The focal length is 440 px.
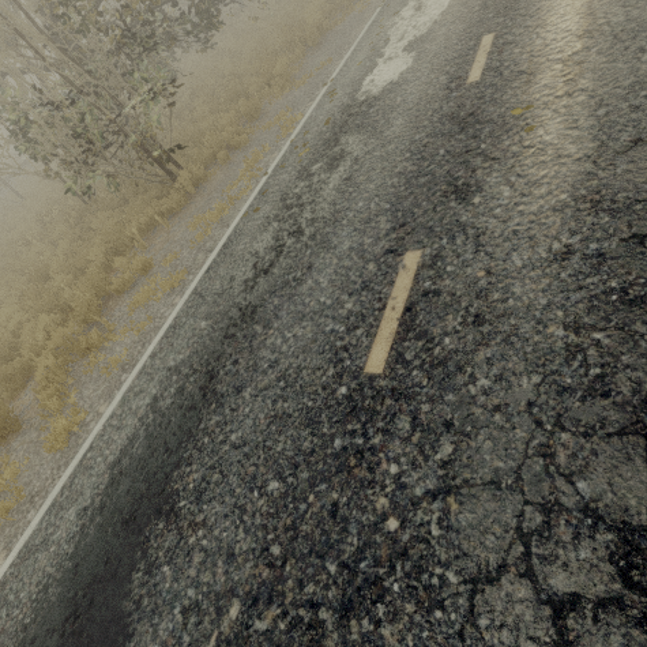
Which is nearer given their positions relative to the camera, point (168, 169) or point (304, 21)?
point (168, 169)

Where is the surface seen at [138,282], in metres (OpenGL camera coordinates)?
(-3.58, 0.78, -8.14)

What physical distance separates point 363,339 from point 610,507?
2171 mm

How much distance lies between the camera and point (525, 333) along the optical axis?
3.40 meters

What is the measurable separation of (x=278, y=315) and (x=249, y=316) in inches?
18.4

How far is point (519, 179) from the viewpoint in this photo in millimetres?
4583

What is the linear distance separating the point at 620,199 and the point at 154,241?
8.15 metres

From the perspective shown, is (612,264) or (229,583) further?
(612,264)

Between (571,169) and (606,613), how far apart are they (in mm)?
3701

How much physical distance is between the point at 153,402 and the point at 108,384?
5.36 feet

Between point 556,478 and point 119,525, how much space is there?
3700 millimetres

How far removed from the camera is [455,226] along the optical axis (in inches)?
179

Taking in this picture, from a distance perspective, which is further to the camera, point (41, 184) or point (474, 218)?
point (41, 184)

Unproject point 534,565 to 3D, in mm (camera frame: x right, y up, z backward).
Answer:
(1130, -1312, -2435)

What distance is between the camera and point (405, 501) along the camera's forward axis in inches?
116

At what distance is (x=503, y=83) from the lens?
19.6 feet

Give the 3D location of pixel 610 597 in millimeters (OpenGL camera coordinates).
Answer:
(1398, -1344, -2235)

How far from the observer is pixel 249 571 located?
10.1ft

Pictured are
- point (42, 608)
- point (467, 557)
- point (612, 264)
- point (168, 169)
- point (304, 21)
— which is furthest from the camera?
point (304, 21)

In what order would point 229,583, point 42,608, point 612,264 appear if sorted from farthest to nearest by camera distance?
point 42,608 > point 612,264 > point 229,583

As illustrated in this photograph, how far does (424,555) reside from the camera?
106 inches

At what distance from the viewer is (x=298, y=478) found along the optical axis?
3.41m

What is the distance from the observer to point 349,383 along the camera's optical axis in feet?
12.5
